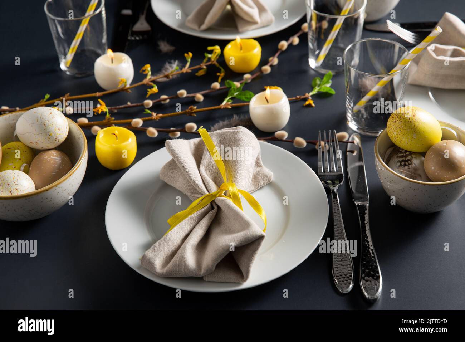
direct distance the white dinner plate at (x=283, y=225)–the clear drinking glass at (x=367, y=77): 10 inches.
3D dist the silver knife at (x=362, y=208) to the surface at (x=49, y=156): 15 inches.
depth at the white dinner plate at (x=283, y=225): 32 inches.
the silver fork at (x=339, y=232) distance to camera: 31 inches.
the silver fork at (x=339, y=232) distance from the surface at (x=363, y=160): 6 inches.
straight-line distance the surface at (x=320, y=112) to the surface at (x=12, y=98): 18 inches.
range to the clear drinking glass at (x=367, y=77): 36 inches.
